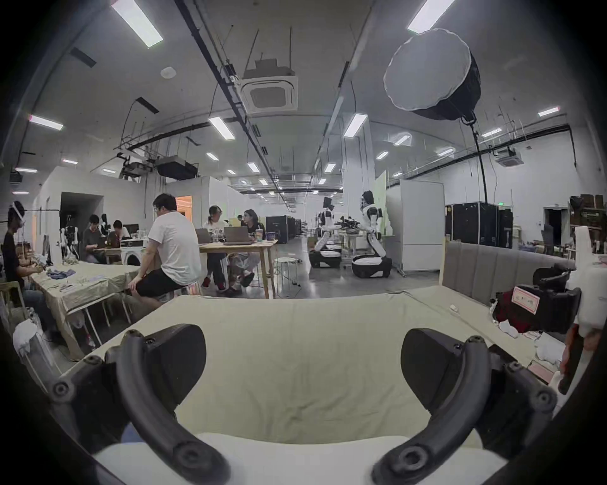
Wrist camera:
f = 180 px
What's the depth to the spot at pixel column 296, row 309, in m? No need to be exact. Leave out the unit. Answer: 1.0
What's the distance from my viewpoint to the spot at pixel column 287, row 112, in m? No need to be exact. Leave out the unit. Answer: 5.2
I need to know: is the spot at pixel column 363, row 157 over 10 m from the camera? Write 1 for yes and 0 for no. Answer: 0
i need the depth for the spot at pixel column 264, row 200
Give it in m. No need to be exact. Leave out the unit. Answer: 8.4
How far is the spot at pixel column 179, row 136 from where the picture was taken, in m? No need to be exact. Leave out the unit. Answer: 5.4
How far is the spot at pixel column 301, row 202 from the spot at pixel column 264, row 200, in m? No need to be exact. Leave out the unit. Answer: 1.8
